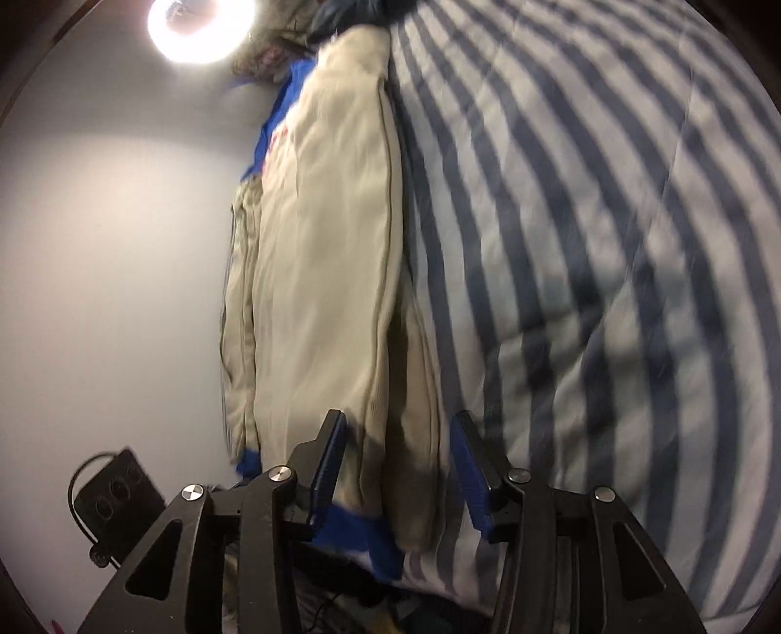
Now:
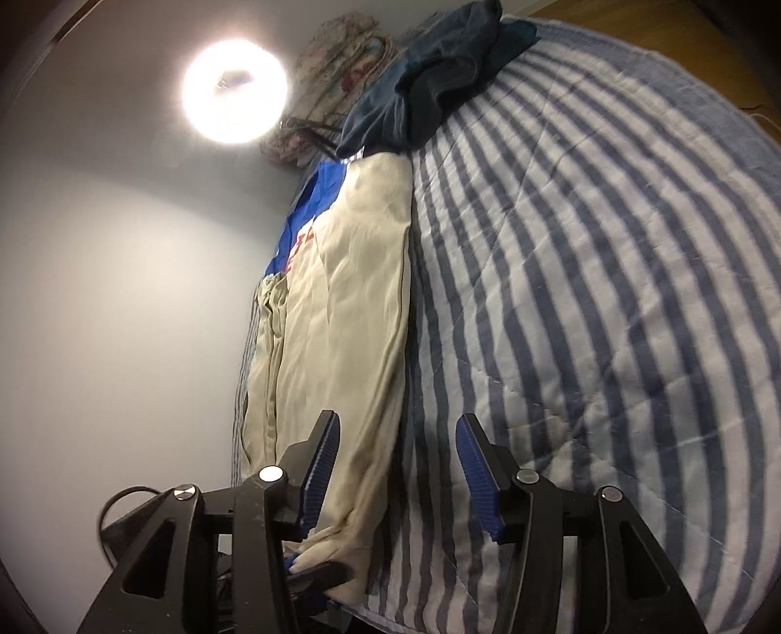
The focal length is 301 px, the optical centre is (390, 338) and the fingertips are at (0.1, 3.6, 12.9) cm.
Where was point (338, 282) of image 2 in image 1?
[308, 153]
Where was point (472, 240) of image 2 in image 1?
[460, 73]
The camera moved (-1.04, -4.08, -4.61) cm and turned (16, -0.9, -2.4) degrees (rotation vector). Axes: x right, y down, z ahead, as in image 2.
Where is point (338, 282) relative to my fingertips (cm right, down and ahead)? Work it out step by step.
In image 1: (308, 153)
Lens distortion: too large to triangulate
Depth ≈ 30.4 cm
Right of the camera ≈ -5.4 cm
Down from the camera ≈ -5.8 cm
From the fingertips = (right, down, depth) − fingertips = (-5.4, -5.8, 30.4) − (0.1, 3.6, 12.9) = (-5.5, -9.4, 17.5) cm
Would the fingertips close on that exact spot? no
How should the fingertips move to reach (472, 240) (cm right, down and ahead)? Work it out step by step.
In image 1: (460, 73)
Lens distortion: too large to triangulate
Depth ≈ 19.5 cm
Right of the camera ≈ 5.7 cm
Down from the camera ≈ -6.8 cm
From the fingertips = (right, down, depth) − fingertips = (5.7, -6.8, 19.5) − (0.1, 3.6, 12.9) = (5.6, -10.4, 6.6) cm
Would the fingertips close on that exact spot? no
